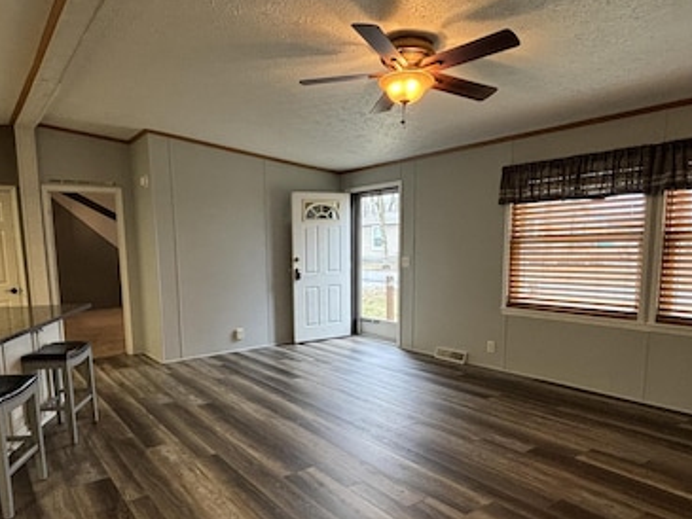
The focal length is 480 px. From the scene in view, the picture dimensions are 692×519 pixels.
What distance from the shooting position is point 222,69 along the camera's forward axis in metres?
3.44

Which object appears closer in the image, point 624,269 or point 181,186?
point 624,269

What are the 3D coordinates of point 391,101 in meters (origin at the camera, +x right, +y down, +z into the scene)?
(0.23, -0.92, 3.06)

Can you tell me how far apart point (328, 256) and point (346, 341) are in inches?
44.8

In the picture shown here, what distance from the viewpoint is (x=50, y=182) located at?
487 cm

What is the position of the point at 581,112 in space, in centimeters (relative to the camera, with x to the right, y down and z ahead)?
(180, -112, 425)

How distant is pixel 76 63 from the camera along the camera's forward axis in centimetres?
329

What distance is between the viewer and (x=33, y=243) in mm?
4687

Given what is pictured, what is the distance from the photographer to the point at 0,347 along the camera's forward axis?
274 centimetres

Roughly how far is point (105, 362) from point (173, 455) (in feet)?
9.40

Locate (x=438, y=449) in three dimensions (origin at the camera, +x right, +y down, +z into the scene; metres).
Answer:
(0.56, 1.21, 3.01)

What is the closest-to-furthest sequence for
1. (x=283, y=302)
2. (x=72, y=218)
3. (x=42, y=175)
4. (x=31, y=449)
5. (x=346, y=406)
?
(x=31, y=449)
(x=346, y=406)
(x=42, y=175)
(x=283, y=302)
(x=72, y=218)

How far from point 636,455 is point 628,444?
17 centimetres

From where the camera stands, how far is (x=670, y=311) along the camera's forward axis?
397cm

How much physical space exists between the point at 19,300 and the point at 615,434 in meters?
5.45

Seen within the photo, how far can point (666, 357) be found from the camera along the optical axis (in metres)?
3.94

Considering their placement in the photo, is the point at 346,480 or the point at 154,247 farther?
the point at 154,247

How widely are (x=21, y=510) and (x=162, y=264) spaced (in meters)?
3.20

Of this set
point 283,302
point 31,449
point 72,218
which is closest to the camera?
point 31,449

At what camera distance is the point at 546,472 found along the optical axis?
9.07 feet

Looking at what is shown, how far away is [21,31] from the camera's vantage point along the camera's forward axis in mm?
2864

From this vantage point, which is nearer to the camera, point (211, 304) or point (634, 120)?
point (634, 120)

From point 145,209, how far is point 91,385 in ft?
8.03
